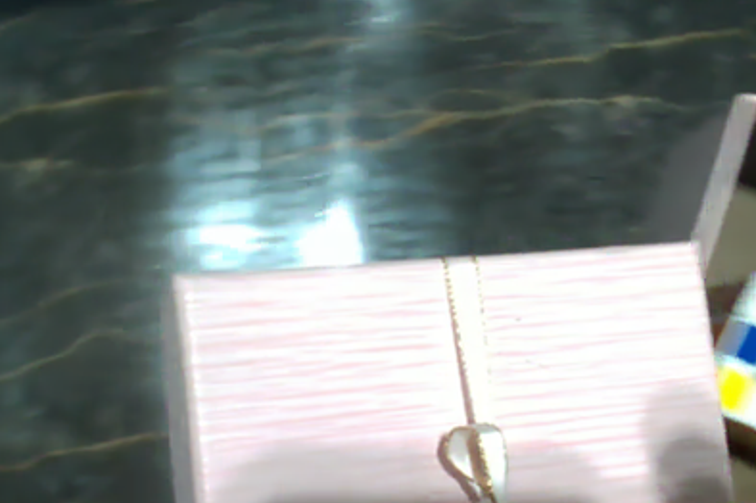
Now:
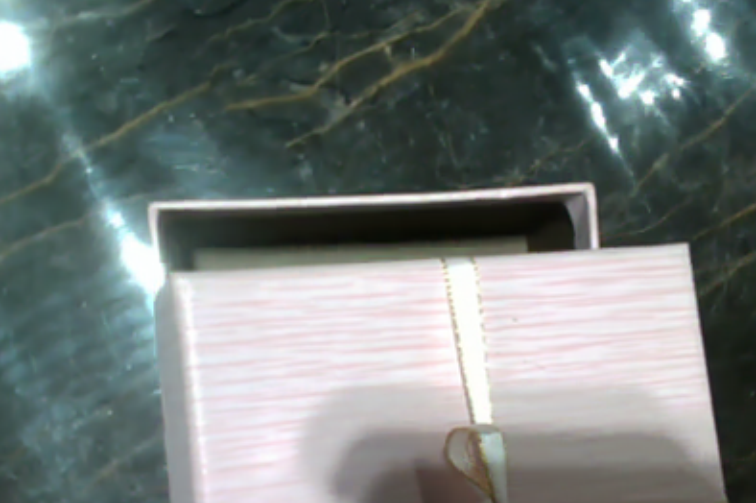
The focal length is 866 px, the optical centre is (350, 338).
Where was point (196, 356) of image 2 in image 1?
moved
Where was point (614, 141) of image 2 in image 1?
out of view
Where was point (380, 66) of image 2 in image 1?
out of view
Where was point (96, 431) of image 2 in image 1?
hidden
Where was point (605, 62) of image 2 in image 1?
out of view
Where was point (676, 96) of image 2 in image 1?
out of view
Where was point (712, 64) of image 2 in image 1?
out of view
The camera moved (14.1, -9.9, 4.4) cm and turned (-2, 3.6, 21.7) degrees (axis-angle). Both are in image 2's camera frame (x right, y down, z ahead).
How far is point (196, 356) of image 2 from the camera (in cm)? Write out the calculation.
Same point in image 1: it moved, so can't triangulate
Depth ≈ 17.3 cm
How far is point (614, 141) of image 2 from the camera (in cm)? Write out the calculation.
Same point in image 1: out of view, so can't triangulate
Depth ≈ 36.5 cm
